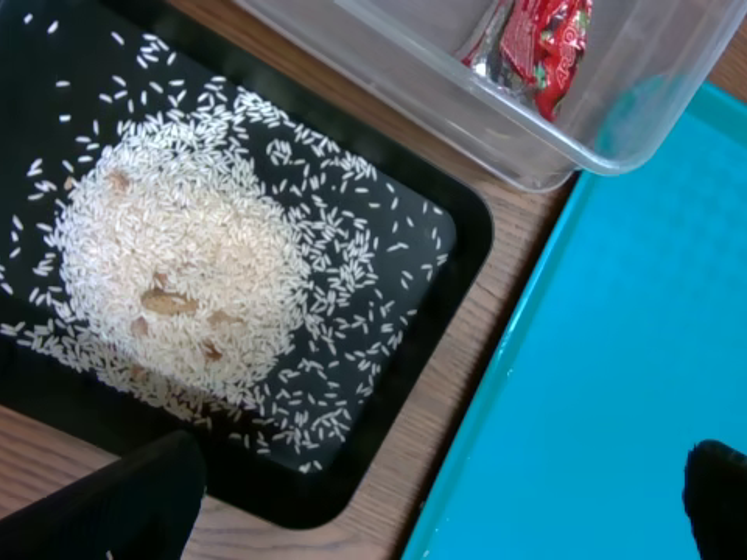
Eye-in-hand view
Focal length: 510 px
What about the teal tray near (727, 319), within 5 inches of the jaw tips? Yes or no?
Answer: no
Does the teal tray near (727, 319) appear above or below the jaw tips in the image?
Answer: above
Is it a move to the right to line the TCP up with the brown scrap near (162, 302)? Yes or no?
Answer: no
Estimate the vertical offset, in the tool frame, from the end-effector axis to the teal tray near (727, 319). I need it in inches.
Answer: 3.4 down
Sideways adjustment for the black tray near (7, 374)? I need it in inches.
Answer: 8.1 to the left
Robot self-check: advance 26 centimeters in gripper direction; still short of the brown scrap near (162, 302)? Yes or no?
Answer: no
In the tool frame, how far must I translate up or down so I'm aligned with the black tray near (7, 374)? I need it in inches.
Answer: 2.8 down
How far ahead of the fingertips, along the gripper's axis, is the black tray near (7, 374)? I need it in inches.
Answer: 4.8
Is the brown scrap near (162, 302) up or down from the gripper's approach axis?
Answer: down
